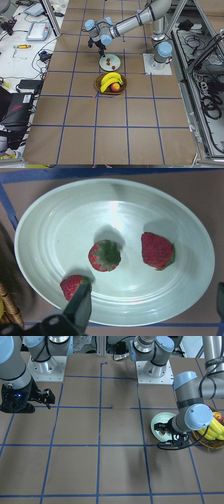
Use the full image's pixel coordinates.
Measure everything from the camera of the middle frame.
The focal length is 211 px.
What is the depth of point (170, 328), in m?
0.320
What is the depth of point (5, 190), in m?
0.193
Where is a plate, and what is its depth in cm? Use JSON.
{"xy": [54, 227], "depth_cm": 20.3}
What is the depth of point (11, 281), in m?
0.271
